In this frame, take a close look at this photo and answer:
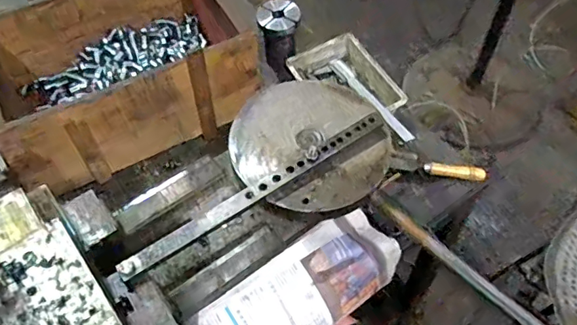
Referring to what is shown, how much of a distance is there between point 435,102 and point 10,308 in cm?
147.1

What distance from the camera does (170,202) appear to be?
58.6 centimetres

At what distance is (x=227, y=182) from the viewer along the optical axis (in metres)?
0.61

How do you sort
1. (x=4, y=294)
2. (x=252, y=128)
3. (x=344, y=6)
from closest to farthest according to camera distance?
(x=4, y=294) → (x=252, y=128) → (x=344, y=6)

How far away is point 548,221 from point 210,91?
3.965 feet

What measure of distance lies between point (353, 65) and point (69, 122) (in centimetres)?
45.2

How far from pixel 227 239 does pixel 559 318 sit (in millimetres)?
465

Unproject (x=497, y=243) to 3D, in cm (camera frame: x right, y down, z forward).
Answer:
(61.3, 23.7, 147.7)

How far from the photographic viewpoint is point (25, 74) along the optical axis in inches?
31.15

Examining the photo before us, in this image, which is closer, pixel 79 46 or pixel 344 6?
pixel 79 46

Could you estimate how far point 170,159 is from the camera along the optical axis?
757 mm

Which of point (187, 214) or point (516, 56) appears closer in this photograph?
point (187, 214)

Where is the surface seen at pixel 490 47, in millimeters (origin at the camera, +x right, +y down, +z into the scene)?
(685, -390, 1708)

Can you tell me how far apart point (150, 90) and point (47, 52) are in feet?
0.82

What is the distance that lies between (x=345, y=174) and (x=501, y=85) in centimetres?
137.0

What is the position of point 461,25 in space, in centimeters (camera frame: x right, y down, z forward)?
(67.3, -53.2, 196.5)

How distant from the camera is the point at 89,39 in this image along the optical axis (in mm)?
813

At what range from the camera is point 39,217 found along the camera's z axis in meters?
0.53

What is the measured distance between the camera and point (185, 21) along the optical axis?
2.808ft

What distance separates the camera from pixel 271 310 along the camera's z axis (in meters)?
0.60

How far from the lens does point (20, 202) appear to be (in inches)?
21.21

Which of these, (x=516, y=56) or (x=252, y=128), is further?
(x=516, y=56)

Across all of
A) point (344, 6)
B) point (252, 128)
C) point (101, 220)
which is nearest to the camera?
point (101, 220)
